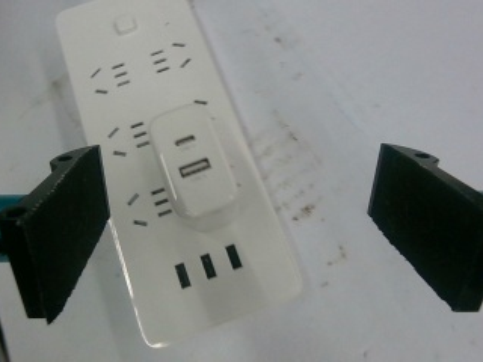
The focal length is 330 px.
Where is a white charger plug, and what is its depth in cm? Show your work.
Location: (189, 151)
Edge pixels: (165, 179), (225, 157)
Size in pixels = √((225 - 165)² + (179 - 157)²) = 64 px
Physical size ≈ 2.5 cm
Distance = focal length · physical size / size in pixels = 330 · 2.5 / 64 = 12.9 cm
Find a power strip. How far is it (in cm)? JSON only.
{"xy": [209, 264], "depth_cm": 17.0}
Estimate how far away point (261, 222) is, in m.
0.174
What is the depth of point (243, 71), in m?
0.231
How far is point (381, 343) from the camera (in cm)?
18.4
